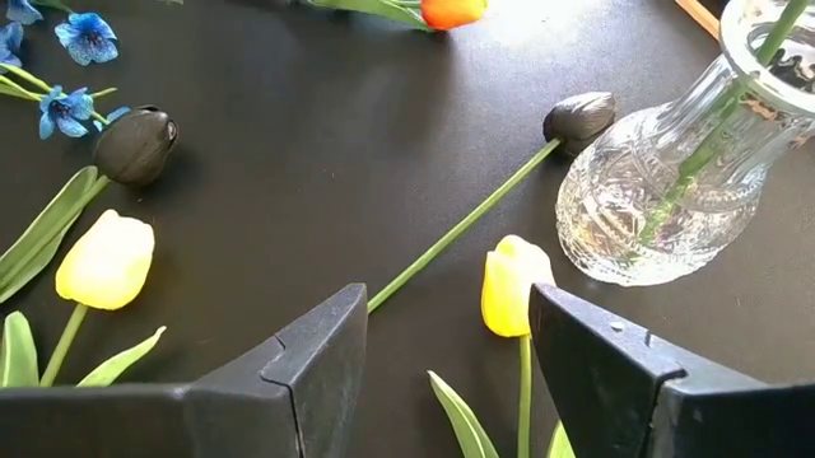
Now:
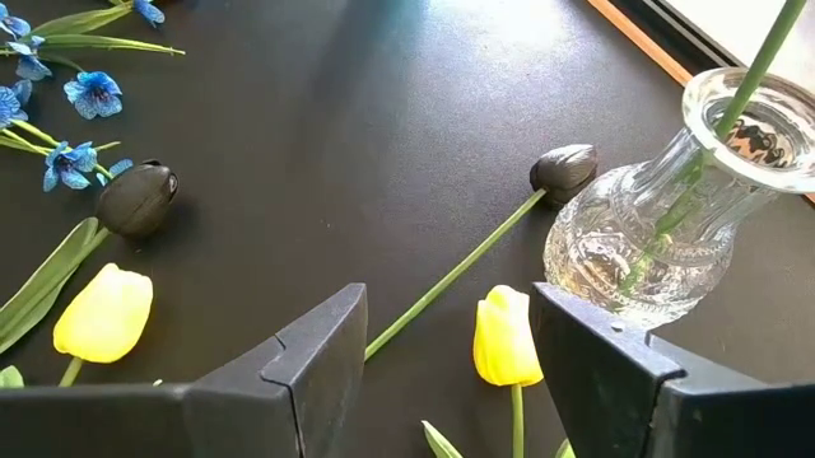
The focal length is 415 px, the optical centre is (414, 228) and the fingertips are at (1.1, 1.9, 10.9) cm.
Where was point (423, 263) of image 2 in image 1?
[430, 214]
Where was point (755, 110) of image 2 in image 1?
[799, 34]
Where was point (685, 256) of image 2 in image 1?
[710, 201]
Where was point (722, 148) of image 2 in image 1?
[765, 72]
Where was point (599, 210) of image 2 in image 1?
[617, 155]
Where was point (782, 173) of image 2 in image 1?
out of view
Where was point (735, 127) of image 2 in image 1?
[776, 56]
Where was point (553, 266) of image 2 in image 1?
[566, 216]
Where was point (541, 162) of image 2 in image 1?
[556, 110]
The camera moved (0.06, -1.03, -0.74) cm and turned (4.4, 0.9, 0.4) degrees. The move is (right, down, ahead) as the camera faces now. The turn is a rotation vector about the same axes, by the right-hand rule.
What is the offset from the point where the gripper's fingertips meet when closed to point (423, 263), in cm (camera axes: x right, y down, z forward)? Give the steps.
In image 1: (430, 214)
Lens distortion: small
Corrected for the turn = (430, 214) rotated by (-4.4, -0.9, -0.4) degrees = (423, 246)
Parallax in y = 246 - 263 = -17 px
Pixels from centre = 246 - 228 = 18 px
Depth = (focal length * move down - pixels from centre * move ahead) / parallax = (415 * (-1.03) - 18 * (-0.74)) / (-17) = (-427.45 - (-13.32)) / (-17) = -414.13 / (-17) = 24.4 cm
Right of the camera = (x - centre x) * depth / focal length = (423 - 414) * 24.4 / 415 = 0.5 cm
Down from the camera = (y - centre y) * depth / focal length = (263 - 228) * 24.4 / 415 = 2.1 cm
From the fingertips = (right, down, depth) - fingertips = (0.5, 2.1, 24.4) - (1.1, 1.9, 10.9) = (-0.6, 0.2, 13.5) cm
Between the fingers? no
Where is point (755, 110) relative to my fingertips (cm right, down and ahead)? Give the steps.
In image 1: (799, 34)
Lens distortion: small
Corrected for the turn = (799, 34) rotated by (-4.4, -0.9, -0.4) degrees = (774, 71)
Parallax in y = 71 - 110 = -39 px
Pixels from centre = 71 - 228 = -157 px
Depth = (focal length * move down - pixels from centre * move ahead) / parallax = (415 * (-1.03) - (-157) * (-0.74)) / (-39) = (-427.45 - 116.18) / (-39) = -543.63 / (-39) = 13.9 cm
Right of the camera: about 11.6 cm
Down from the camera: about -4.0 cm
From the fingertips = (right, down, depth) - fingertips = (11.6, -4.0, 13.9) - (1.1, 1.9, 10.9) = (10.5, -5.9, 3.0) cm
Between the fingers? no
